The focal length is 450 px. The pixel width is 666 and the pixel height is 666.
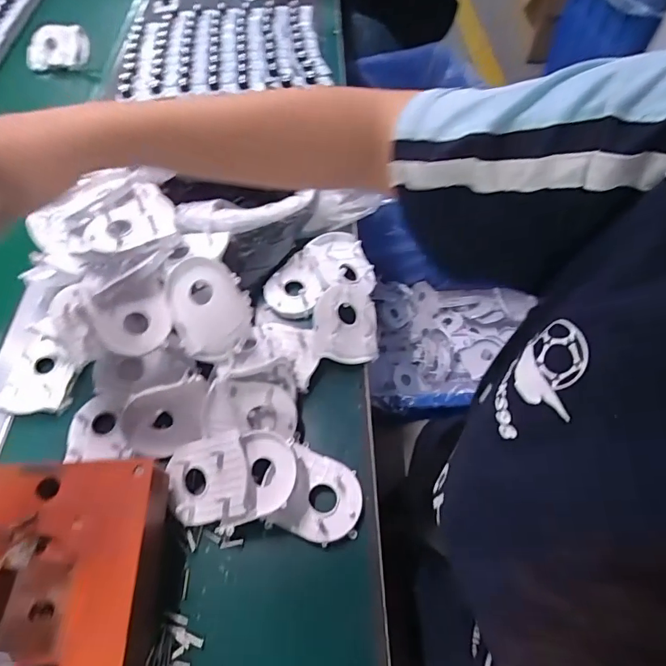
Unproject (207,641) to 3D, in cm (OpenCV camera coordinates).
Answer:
(-9.5, 23.1, 34.2)

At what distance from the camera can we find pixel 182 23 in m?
0.775

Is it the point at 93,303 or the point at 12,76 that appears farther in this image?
the point at 12,76

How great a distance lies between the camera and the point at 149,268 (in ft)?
1.330

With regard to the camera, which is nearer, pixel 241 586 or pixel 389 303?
pixel 241 586

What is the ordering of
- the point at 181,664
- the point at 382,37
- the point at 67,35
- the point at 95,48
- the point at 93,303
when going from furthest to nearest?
the point at 95,48 → the point at 382,37 → the point at 67,35 → the point at 93,303 → the point at 181,664

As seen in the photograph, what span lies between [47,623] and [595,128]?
46.0cm

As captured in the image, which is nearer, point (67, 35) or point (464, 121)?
point (464, 121)

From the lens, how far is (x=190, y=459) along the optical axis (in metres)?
0.380

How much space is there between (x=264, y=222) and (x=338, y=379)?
0.180 metres

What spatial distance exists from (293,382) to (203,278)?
5.03 inches

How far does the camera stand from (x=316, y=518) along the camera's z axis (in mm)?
371

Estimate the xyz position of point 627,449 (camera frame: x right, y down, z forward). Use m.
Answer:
(0.134, 0.053, 0.215)

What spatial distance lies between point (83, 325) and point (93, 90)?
24.65 inches

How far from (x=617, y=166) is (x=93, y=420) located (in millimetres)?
443

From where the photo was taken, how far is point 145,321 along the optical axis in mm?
410

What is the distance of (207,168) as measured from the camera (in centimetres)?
31.8

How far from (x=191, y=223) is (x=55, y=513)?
284mm

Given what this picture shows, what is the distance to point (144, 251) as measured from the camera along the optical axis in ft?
1.326

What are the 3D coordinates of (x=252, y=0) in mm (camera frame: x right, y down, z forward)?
(-156, -640, 838)

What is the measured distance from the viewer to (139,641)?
1.087ft

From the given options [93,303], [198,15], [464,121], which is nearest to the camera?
[464,121]

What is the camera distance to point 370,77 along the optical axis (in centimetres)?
107.6
